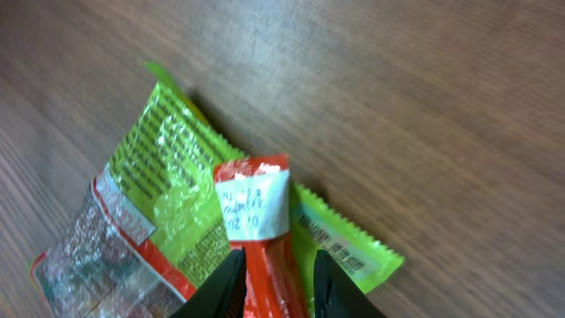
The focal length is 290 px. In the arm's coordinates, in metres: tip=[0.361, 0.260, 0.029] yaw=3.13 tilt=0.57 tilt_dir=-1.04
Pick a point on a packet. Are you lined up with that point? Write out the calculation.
Packet: at (252, 179)
Spot straight below the gripper: (295, 248)
Gap right in the picture ≈ -0.013 m
Gap up in the picture ≈ 0.028 m
Picture right, in the arm's axes = (cos(yaw), sin(yaw)) = (cos(3.13), sin(3.13)) = (-1.000, 0.012)
Picture up, in the arm's axes = (-sin(yaw), cos(yaw)) = (-0.012, -1.000)
Move = gap right × picture right + gap up × picture up = -0.013 × (-1.000, 0.012) + 0.028 × (-0.012, -1.000) = (0.013, -0.028) m
Target = tip + move = (0.361, 0.260) + (0.013, -0.028) = (0.374, 0.232) m
Length of the move = √(0.013² + (-0.028)²) = 0.031 m
Lined up (within 0.02 m)? 0.031 ≥ 0.02, so no
